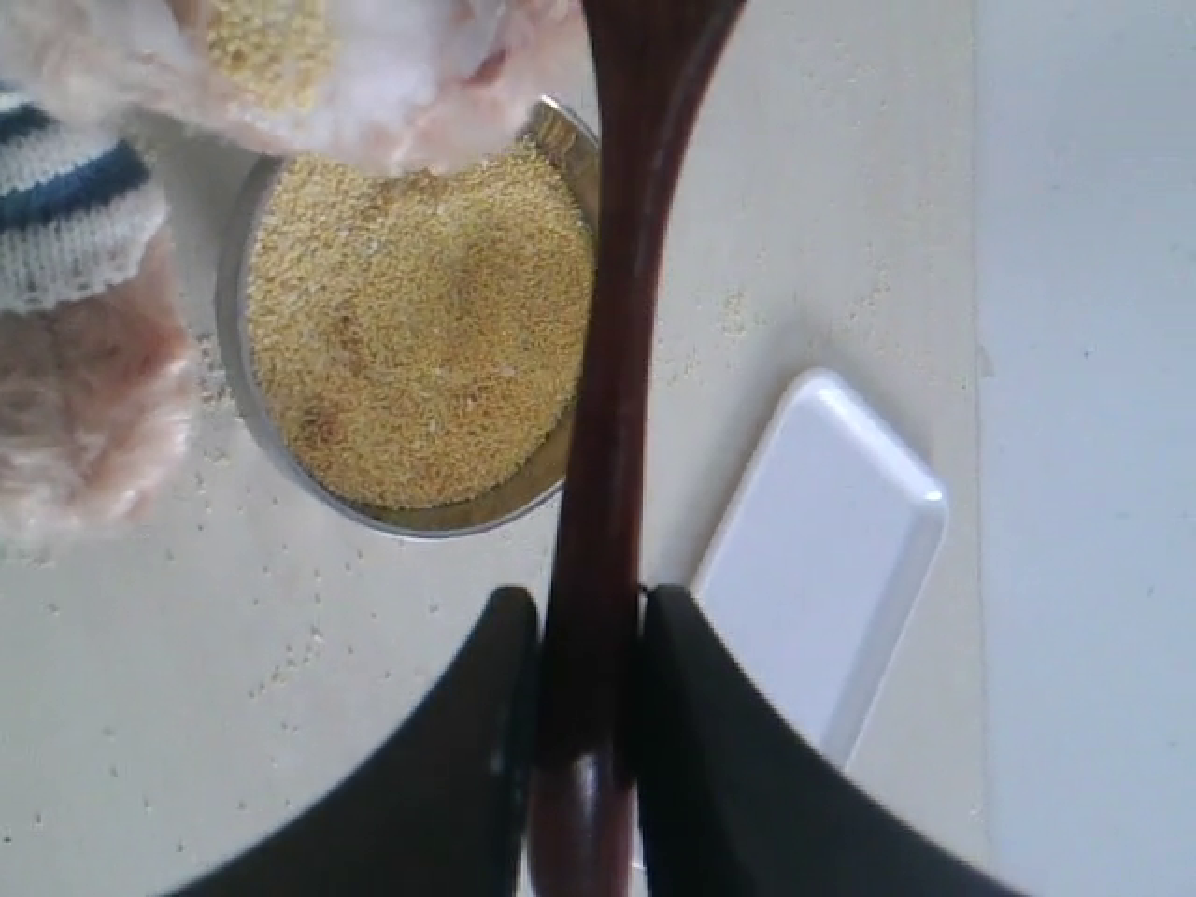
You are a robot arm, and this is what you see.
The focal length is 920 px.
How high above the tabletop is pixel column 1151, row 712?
11.2 centimetres.
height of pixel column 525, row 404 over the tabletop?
4.4 centimetres.
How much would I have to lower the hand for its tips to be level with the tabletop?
21.0 centimetres.
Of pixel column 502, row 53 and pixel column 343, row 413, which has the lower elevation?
Pixel column 343, row 413.
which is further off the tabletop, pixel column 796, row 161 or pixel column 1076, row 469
Pixel column 1076, row 469.
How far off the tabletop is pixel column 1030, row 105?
3.2 centimetres.
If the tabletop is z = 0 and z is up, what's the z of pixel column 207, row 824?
0.0 centimetres.
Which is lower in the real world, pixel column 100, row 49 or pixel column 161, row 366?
Pixel column 161, row 366.
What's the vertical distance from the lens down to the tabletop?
29.5 centimetres.
